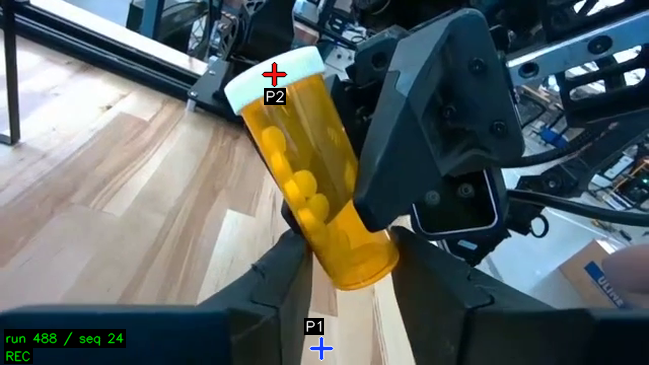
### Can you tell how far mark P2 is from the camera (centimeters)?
roughly 7.9cm

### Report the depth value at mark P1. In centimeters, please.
roughly 28.5cm

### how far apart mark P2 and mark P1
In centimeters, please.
roughly 26.6cm

